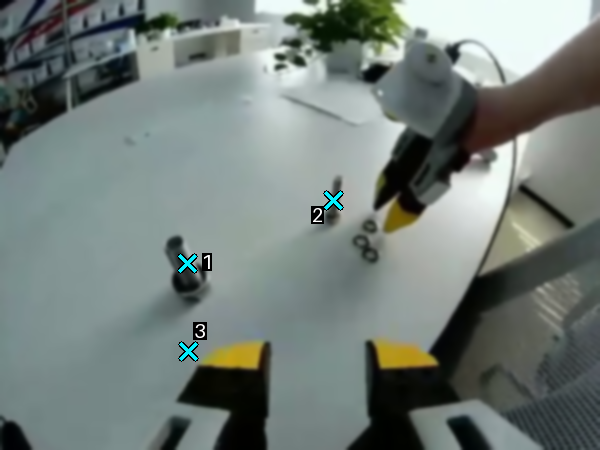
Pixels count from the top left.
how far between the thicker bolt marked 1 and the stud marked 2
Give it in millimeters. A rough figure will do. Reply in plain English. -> roughly 171 millimeters
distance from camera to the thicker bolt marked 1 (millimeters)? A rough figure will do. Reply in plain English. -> I'd estimate 218 millimeters.
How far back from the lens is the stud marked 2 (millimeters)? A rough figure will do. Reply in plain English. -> Maybe 306 millimeters.
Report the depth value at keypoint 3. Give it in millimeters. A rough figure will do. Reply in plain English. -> Its depth is about 208 millimeters.
